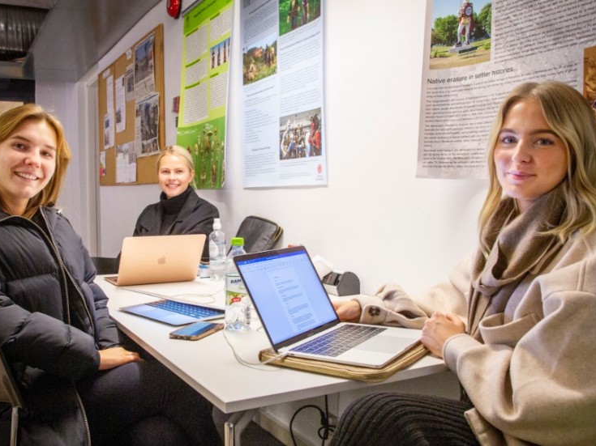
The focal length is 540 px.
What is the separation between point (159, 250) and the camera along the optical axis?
231 centimetres

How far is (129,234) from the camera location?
4.79 meters

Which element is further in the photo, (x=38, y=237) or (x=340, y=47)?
(x=340, y=47)

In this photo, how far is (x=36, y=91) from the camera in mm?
6882

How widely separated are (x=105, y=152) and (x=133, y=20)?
1.49 metres

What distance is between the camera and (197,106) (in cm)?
341

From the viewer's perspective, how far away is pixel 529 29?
147cm

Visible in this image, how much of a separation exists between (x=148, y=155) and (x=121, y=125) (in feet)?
2.93

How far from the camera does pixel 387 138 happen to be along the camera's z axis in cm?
197

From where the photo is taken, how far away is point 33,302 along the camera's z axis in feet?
4.81

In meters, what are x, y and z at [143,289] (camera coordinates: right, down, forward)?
(-0.66, 0.28, 2.29)

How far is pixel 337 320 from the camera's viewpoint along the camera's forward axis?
160 centimetres

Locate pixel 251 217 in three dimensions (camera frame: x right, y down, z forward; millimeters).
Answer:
(-246, -30, 2860)

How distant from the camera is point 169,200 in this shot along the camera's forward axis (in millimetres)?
3116

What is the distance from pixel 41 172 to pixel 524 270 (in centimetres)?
138

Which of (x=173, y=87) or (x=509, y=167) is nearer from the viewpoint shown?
(x=509, y=167)

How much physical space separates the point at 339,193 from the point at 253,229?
0.67 metres

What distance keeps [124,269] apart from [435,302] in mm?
1352

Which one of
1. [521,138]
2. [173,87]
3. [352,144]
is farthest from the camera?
[173,87]

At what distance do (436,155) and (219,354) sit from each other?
3.05ft

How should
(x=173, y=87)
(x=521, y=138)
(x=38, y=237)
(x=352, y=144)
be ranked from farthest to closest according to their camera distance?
(x=173, y=87)
(x=352, y=144)
(x=38, y=237)
(x=521, y=138)

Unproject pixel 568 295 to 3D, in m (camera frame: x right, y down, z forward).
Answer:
(0.50, 0.14, 1.00)

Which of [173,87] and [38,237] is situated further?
[173,87]
